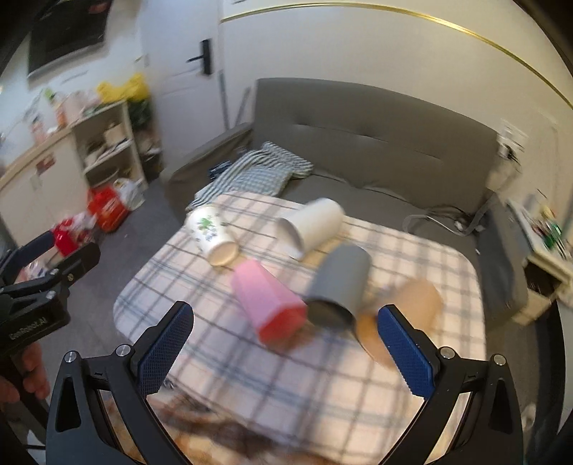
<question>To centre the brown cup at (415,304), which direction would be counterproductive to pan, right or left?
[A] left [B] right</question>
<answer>[A] left</answer>
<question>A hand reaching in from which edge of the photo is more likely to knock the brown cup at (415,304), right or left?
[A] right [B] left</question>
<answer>[A] right</answer>
